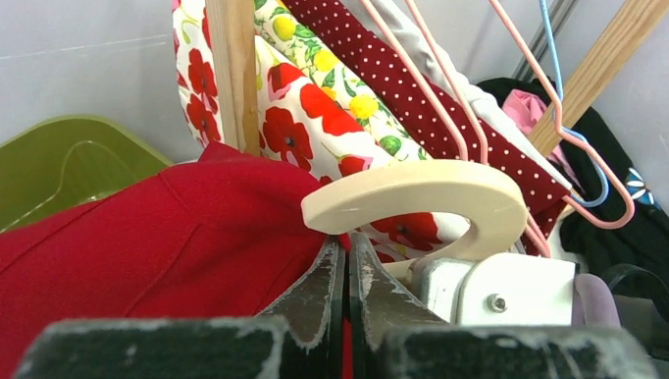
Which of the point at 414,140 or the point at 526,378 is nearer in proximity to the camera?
the point at 526,378

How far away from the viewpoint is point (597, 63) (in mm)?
571

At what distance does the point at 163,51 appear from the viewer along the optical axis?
570mm

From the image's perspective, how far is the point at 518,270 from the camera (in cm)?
11.8

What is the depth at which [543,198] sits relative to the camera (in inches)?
12.27

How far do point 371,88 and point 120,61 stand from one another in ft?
1.215

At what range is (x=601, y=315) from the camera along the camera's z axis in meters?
0.109

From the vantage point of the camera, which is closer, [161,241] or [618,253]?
[161,241]

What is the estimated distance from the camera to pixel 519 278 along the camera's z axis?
0.385 feet

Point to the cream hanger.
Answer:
(424, 192)

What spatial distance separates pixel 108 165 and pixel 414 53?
44.9 cm

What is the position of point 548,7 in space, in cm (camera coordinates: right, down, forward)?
(41.5, -35.2, 79.4)

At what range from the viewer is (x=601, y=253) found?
0.656 meters

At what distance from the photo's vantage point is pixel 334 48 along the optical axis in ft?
1.255

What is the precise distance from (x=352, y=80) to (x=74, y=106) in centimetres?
43.4

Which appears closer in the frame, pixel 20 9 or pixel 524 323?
pixel 524 323

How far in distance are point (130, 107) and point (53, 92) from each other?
93 mm

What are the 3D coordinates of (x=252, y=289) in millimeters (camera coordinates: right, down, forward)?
(-30, 37, 158)
